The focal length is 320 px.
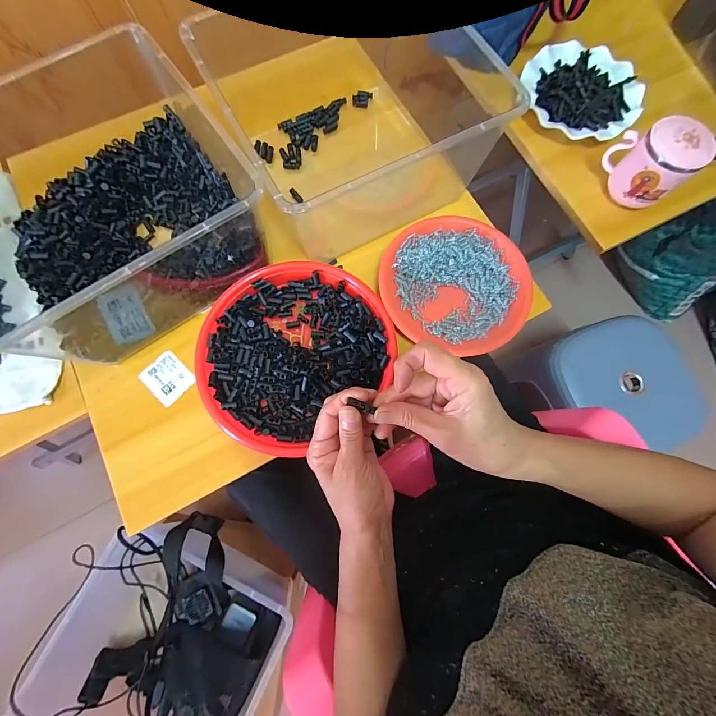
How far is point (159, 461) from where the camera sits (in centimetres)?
38.7

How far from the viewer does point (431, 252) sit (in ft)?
1.407

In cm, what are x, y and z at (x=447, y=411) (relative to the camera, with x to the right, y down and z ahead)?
(7.0, 4.2, 25.0)

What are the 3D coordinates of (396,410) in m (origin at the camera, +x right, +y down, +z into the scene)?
(0.031, 0.042, 0.257)

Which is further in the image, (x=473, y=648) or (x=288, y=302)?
(x=288, y=302)

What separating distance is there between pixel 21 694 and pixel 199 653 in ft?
0.714

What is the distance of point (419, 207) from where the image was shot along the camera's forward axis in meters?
0.472

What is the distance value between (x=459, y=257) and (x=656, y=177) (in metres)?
0.261

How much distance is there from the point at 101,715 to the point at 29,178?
0.834 m

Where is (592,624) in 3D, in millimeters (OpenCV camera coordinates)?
(155, 176, 210)

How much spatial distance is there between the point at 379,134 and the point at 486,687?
643mm

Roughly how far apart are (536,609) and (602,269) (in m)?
1.032

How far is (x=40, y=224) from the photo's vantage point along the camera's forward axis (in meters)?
0.402

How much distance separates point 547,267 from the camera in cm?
101.7

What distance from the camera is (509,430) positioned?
0.789 ft

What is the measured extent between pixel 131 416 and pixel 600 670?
48.6cm

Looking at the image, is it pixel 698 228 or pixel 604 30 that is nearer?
pixel 604 30

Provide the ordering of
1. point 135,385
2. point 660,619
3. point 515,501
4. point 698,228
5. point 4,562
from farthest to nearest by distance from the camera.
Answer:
1. point 4,562
2. point 698,228
3. point 135,385
4. point 515,501
5. point 660,619

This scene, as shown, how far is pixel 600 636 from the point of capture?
0.203m

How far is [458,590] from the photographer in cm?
30.0

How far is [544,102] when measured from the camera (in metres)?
0.489

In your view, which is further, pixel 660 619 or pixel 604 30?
pixel 604 30

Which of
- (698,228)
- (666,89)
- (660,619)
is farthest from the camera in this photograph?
(698,228)
